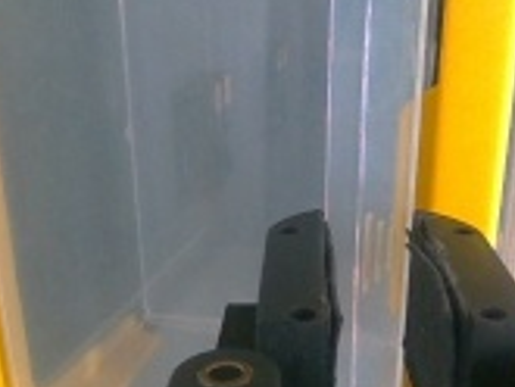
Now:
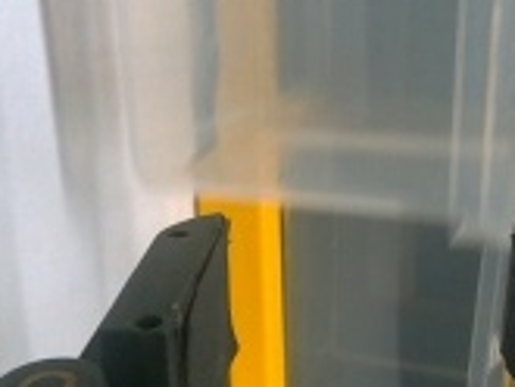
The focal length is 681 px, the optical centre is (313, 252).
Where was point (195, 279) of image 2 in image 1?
on the gripper
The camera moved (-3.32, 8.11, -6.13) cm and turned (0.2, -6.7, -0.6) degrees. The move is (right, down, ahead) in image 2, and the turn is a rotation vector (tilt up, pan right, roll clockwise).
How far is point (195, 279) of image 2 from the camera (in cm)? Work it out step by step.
In image 1: it moves with the camera, so can't triangulate
Depth ≈ 8.4 cm
